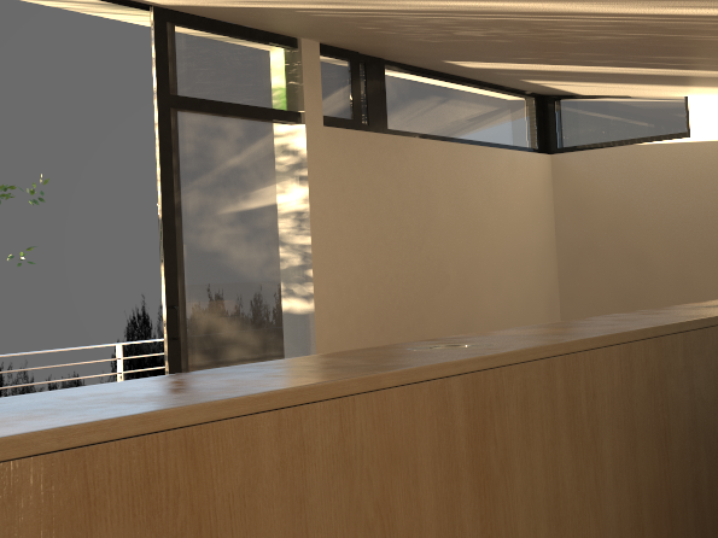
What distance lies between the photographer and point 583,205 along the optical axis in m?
8.24

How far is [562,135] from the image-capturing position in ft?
27.6

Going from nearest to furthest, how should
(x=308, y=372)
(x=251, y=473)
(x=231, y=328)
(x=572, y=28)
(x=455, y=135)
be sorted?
(x=251, y=473), (x=308, y=372), (x=572, y=28), (x=231, y=328), (x=455, y=135)

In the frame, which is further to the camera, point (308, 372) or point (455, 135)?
point (455, 135)

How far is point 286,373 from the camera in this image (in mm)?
1400

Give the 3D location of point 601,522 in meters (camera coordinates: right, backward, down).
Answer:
(0.40, -1.81, 0.42)

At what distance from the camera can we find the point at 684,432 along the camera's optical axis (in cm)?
212

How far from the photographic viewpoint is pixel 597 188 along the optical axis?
8.16 meters

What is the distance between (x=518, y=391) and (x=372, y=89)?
205 inches

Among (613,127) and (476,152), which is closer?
(476,152)

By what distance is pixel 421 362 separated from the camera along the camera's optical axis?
1.47 m

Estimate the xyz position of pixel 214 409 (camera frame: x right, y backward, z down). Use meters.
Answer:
(-0.15, -1.11, 0.15)

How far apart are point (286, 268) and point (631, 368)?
160 inches

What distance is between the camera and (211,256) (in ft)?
17.9

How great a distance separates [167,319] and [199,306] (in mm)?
231

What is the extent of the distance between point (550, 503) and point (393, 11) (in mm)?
3530

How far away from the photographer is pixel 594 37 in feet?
17.1

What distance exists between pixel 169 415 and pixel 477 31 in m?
4.52

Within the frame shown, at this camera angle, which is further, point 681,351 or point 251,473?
point 681,351

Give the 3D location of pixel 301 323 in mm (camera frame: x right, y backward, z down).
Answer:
(-325, -5983, 306)

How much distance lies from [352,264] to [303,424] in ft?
16.8

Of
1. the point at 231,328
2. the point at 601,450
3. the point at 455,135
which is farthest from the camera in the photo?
the point at 455,135

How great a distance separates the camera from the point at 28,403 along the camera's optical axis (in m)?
1.18
